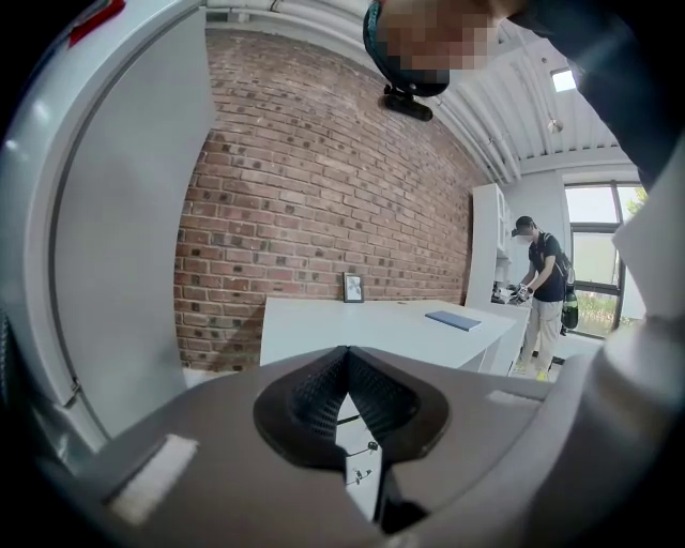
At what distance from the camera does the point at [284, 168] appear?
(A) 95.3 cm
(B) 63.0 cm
B
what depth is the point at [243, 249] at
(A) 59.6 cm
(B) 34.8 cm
A
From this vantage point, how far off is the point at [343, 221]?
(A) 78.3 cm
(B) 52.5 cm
A
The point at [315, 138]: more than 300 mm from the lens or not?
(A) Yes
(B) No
A
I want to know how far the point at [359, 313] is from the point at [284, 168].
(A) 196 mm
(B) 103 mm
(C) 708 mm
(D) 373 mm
C
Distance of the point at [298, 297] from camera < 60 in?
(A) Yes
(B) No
A
